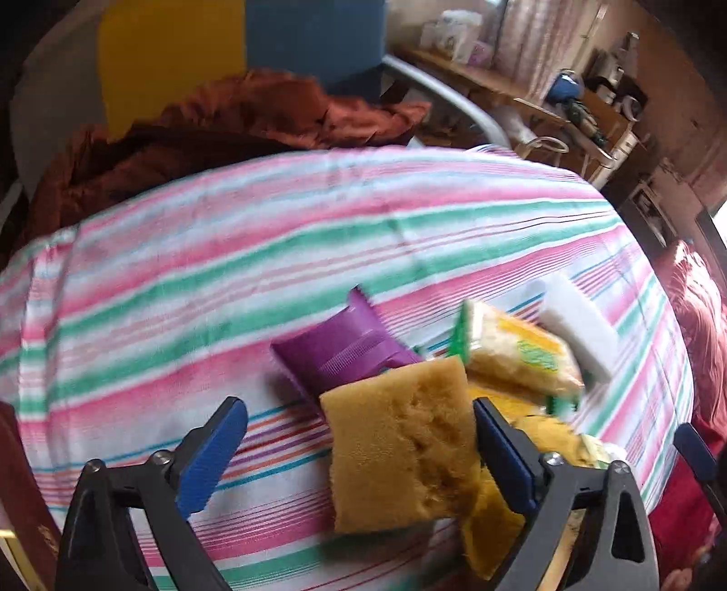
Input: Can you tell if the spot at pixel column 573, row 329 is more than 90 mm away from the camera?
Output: yep
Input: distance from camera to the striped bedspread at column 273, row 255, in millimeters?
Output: The striped bedspread at column 273, row 255 has a depth from the camera of 179 mm.
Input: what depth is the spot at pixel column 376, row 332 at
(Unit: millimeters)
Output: The spot at pixel column 376, row 332 has a depth from the camera of 137 mm.
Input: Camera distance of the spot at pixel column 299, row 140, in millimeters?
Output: The depth at the spot at pixel column 299, row 140 is 268 mm.
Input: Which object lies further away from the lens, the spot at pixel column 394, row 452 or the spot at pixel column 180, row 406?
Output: Of the spot at pixel column 394, row 452 and the spot at pixel column 180, row 406, the more remote from the camera is the spot at pixel column 180, row 406.
